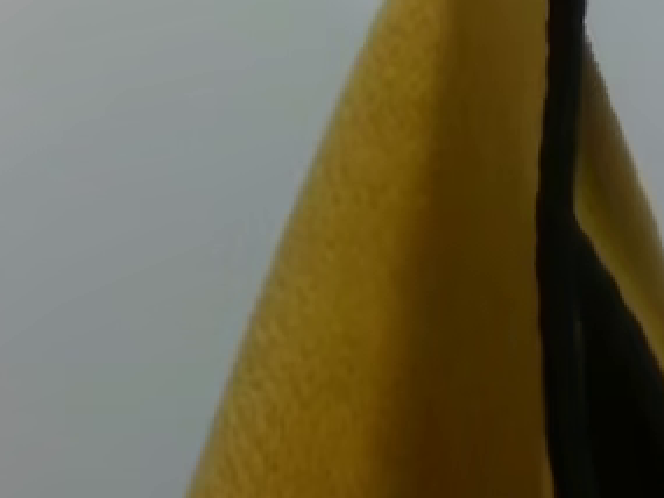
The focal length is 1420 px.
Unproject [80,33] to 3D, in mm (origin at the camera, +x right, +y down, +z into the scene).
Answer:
(-99, -85, 570)

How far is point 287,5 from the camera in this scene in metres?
0.632

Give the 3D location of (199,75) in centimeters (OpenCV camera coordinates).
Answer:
(-5.5, -7.2, 59.4)

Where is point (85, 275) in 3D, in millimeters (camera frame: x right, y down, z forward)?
(-93, 10, 537)

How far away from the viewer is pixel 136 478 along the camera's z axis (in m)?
0.521

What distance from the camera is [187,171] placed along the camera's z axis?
57.6 cm

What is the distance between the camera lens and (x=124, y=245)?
549 mm

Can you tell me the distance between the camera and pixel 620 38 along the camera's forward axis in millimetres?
752

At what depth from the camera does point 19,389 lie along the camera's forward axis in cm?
50.8

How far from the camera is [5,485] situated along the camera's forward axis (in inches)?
19.46

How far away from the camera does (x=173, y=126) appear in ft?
1.901

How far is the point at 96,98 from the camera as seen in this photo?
1.851ft
